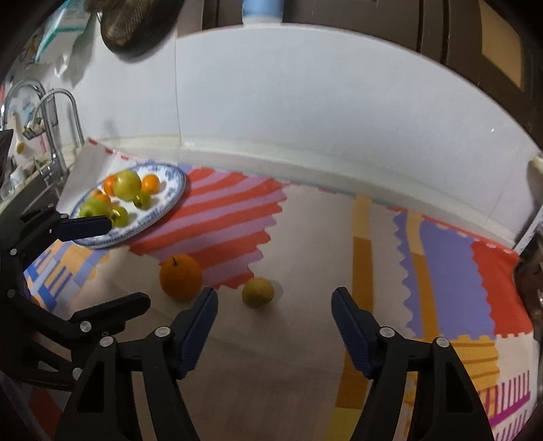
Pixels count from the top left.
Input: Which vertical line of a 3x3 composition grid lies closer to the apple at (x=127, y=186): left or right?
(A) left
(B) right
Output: A
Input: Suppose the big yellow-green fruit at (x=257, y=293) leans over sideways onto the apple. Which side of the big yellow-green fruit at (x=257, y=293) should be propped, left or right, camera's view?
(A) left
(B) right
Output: A
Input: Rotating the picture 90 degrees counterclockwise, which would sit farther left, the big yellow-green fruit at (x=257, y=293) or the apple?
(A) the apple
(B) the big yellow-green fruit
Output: A
